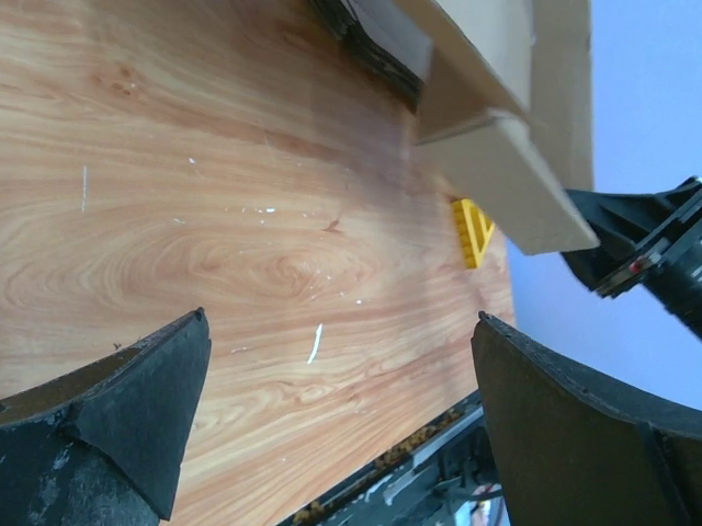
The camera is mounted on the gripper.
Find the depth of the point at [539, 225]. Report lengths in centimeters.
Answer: 36 cm.
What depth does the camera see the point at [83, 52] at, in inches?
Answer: 9 in.
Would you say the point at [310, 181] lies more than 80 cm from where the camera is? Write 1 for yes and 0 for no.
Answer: 0
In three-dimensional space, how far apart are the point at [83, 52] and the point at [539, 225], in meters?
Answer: 0.32 m.
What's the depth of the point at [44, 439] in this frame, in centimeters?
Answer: 6 cm.
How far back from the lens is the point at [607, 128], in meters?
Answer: 0.78 m.
